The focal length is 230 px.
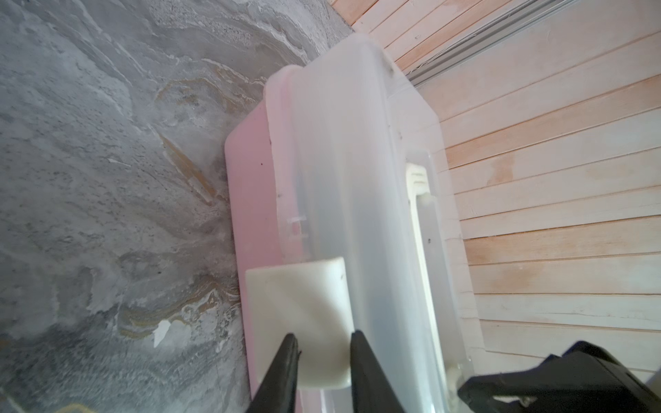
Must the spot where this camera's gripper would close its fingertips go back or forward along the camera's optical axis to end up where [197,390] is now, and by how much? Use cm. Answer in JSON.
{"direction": "forward", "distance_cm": 4.7}

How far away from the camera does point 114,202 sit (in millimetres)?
127

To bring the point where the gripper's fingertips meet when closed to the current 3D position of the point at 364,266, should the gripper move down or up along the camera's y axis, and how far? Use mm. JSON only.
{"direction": "up", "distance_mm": 30}

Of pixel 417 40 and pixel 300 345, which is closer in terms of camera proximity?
pixel 300 345

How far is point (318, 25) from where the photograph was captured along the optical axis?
0.333 meters

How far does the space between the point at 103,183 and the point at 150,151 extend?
30 mm

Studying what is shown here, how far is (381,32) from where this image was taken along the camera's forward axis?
506 mm

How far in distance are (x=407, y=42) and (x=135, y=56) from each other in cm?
58.8

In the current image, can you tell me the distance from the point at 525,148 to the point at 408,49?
360mm

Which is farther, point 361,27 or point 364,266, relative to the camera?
point 361,27

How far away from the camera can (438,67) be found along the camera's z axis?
62.6cm

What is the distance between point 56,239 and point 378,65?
16.6 cm

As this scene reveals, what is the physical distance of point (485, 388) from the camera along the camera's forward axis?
124 mm

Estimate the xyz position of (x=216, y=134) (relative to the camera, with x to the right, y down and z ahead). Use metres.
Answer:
(-0.084, -0.057, 0.180)

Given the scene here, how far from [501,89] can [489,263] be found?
411 mm

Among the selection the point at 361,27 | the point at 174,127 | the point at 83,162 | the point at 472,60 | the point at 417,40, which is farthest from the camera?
the point at 472,60

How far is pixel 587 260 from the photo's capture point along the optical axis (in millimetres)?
504

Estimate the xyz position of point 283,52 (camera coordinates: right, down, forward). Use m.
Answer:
(-0.045, -0.171, 0.262)

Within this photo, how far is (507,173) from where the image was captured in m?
0.575

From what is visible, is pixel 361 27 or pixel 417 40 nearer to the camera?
pixel 361 27

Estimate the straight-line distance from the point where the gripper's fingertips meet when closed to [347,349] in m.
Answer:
0.012

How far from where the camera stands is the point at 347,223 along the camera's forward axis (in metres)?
0.101

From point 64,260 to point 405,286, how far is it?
0.156 m

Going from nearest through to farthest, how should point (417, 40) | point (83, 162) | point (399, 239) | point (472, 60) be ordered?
point (399, 239) → point (83, 162) → point (417, 40) → point (472, 60)

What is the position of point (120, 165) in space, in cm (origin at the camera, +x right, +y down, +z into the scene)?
(-11.6, -2.6, 13.2)

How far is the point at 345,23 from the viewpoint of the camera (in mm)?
406

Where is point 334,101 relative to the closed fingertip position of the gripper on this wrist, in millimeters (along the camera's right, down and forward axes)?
(6, -98, 10)
